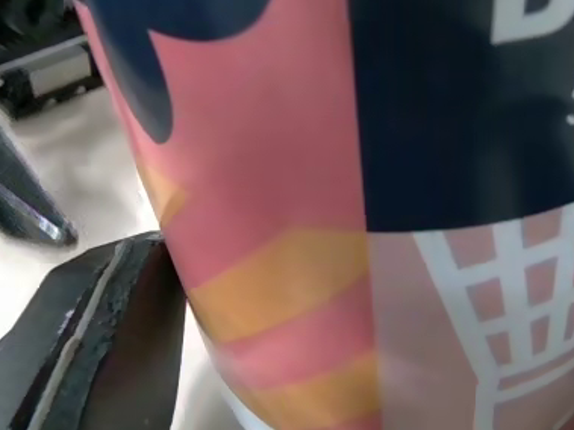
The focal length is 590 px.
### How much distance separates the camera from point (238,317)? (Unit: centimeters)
6.8 cm

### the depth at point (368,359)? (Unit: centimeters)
6.3 cm

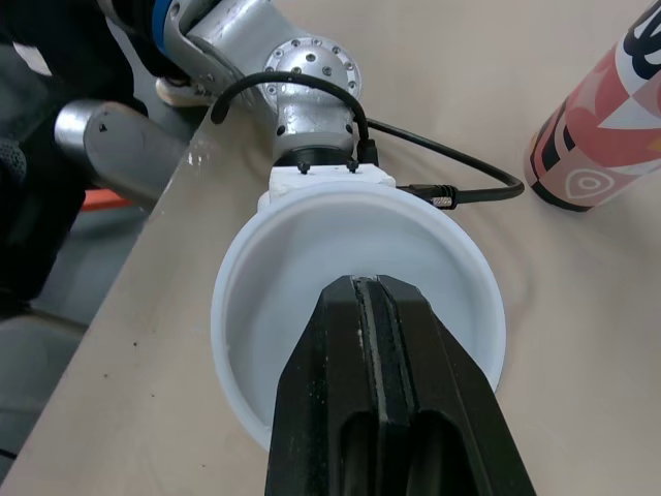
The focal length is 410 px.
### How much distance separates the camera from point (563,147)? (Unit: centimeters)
24.0 cm

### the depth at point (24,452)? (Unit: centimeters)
21.4 cm

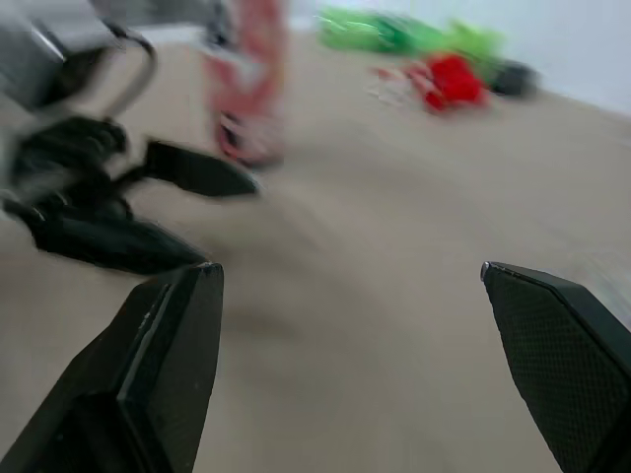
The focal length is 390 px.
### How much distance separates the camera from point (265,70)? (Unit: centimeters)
32.8 cm

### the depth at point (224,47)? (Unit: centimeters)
29.5 cm

